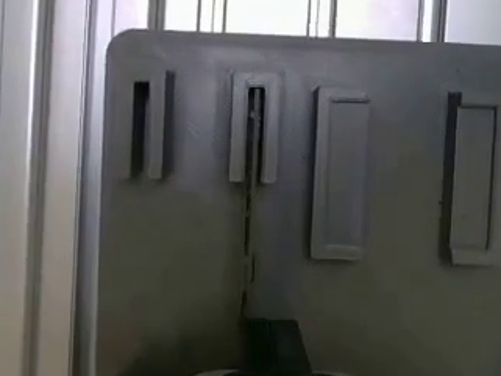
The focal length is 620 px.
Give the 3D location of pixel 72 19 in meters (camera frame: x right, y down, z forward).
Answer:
(-0.064, -0.061, 0.215)

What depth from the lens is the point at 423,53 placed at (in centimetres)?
21.4

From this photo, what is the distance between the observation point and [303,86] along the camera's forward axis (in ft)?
0.696

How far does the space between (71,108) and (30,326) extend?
3.22 inches

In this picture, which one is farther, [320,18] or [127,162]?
[320,18]

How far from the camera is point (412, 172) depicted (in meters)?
0.216

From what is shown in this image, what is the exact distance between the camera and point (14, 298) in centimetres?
22.4

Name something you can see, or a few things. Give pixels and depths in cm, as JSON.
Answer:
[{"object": "ram", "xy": [246, 235], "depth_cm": 21.6}, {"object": "grey tray", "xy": [194, 282], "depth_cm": 21.7}]

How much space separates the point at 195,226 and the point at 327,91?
0.065m

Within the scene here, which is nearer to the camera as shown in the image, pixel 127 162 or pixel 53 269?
pixel 127 162

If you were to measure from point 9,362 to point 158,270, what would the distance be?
67mm

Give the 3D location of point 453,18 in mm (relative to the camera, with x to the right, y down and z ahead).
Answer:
(73, -61, 220)

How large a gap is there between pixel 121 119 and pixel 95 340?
82 millimetres

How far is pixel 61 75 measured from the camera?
21.7cm

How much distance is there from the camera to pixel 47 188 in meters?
0.221

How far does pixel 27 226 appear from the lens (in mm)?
221

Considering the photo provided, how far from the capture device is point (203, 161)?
213 mm

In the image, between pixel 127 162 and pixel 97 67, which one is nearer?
pixel 127 162
